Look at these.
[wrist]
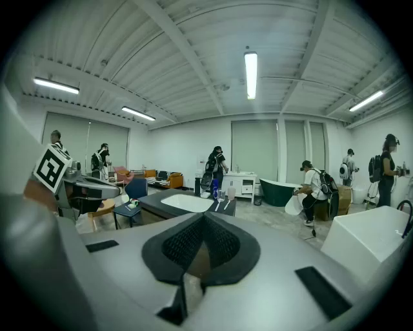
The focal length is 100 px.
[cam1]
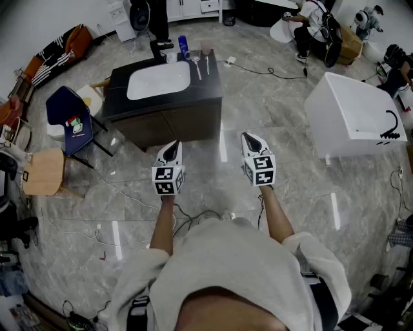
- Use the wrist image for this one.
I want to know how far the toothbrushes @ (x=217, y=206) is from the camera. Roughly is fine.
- about 2 feet
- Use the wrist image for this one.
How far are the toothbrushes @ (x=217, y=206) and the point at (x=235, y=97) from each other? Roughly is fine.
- about 9 feet
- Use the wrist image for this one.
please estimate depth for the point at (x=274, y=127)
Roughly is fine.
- about 9 feet
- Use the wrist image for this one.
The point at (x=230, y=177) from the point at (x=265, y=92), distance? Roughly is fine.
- about 8 feet
